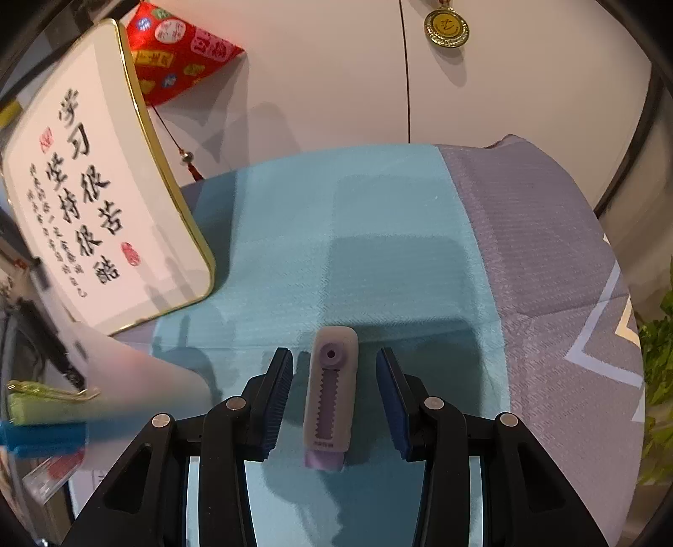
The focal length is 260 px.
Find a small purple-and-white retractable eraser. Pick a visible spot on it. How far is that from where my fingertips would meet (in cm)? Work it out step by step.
Where the fingertips would meet: pixel (336, 358), depth: about 12.9 cm
Small purple-and-white retractable eraser: pixel (330, 400), depth: about 12.1 cm
Forward = object depth - fingertip depth = 12.1 - 12.9 = -0.8 cm
Right of the fingertips: about -0.3 cm
Down from the fingertips: about 2.0 cm
Straight-line distance = sqrt(forward^2 + right^2 + down^2) = sqrt((-0.8)^2 + (-0.3)^2 + 2.0^2) = 2.2 cm
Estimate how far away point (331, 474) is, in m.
0.116
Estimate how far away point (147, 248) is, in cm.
14.6
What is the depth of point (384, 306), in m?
0.154
